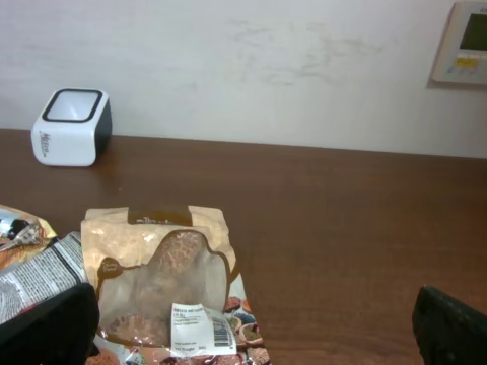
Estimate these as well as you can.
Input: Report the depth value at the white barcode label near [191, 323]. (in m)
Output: Its depth is about 0.248 meters.
